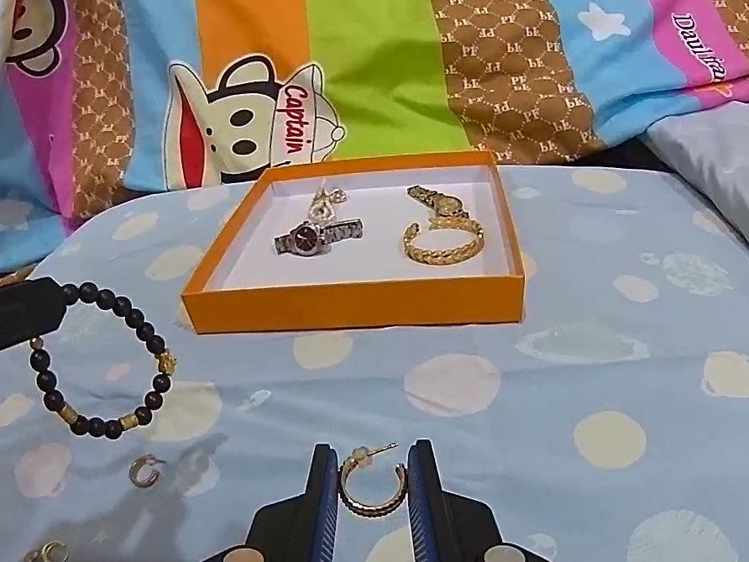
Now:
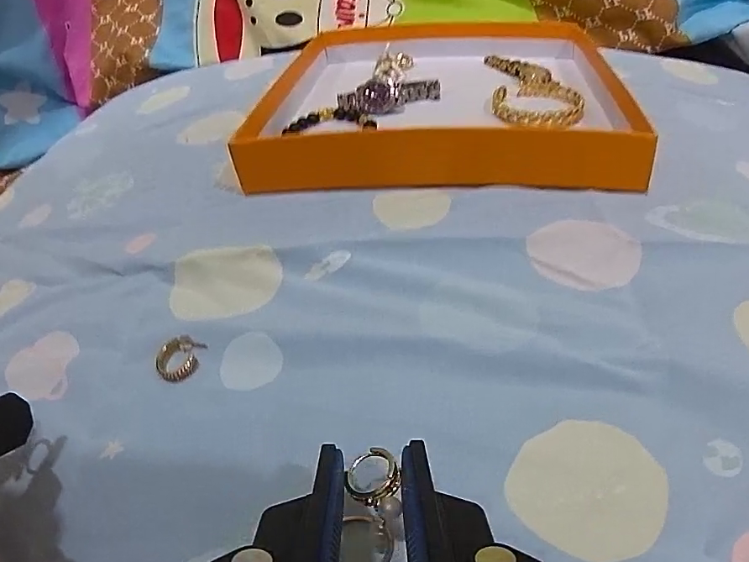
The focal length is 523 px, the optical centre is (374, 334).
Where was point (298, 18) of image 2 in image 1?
[252, 146]
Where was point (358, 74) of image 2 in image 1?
[297, 210]
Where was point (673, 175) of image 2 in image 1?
[548, 300]
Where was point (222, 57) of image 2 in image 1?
[187, 182]
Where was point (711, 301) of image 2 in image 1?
[556, 418]
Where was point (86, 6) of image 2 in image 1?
[67, 121]
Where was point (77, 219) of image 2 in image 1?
[65, 343]
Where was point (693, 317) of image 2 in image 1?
[535, 434]
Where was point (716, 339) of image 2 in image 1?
[553, 452]
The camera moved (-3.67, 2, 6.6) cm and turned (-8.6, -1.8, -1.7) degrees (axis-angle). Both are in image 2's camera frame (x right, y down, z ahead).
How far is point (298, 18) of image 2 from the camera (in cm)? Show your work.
In image 1: (252, 146)
Lens distortion: too large to triangulate
Depth ≈ 44.1 cm
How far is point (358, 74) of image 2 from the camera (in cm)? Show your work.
In image 1: (297, 210)
Lens distortion: too large to triangulate
Depth ≈ 35.9 cm
